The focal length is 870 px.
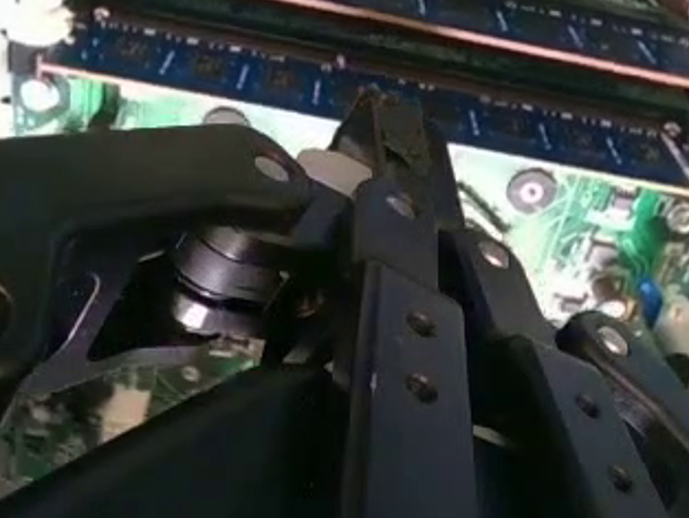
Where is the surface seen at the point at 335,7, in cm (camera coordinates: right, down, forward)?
(-0.2, -4.6, 15.5)

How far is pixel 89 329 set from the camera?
3.79 inches

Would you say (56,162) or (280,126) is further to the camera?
(280,126)

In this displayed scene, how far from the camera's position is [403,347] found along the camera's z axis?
8.7 cm

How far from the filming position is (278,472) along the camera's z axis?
76 mm

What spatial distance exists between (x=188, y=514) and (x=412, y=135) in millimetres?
88

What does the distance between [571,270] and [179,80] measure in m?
0.11

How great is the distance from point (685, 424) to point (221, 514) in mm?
61

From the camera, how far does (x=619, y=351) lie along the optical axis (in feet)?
0.38

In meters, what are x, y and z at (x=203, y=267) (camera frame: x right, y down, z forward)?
(-0.017, 0.001, 0.105)

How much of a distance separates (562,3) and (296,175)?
0.314 feet

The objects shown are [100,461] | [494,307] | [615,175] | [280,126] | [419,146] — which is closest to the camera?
[100,461]

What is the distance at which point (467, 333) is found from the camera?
0.11 meters

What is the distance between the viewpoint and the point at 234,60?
174 mm

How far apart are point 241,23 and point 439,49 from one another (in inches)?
1.67

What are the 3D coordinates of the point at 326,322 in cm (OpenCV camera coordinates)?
(-0.2, 0.7, 9.7)

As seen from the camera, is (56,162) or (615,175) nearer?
(56,162)

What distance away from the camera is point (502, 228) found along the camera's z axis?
217mm

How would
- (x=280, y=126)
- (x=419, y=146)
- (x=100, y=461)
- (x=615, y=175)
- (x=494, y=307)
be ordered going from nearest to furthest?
(x=100, y=461) < (x=494, y=307) < (x=419, y=146) < (x=615, y=175) < (x=280, y=126)

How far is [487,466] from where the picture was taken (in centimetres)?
8.9

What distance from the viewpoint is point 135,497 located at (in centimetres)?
6.8

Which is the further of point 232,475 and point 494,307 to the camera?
point 494,307

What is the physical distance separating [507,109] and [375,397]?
116mm
